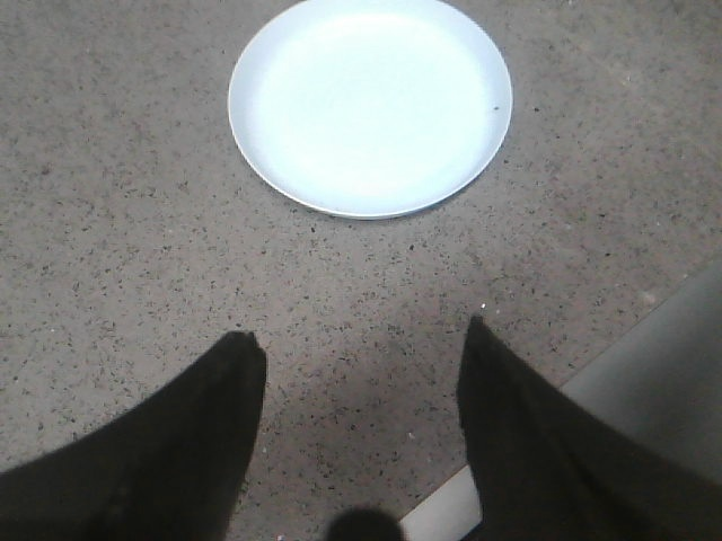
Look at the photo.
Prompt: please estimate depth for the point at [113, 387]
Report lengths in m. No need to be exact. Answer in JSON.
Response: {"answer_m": 0.31}

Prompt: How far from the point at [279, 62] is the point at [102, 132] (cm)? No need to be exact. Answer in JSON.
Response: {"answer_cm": 13}

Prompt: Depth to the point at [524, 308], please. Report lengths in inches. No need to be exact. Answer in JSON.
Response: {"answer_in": 12}

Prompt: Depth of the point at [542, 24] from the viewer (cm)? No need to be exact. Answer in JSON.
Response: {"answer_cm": 41}

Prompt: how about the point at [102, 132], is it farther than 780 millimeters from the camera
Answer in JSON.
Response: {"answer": false}

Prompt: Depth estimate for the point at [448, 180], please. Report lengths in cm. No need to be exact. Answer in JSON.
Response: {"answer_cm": 35}

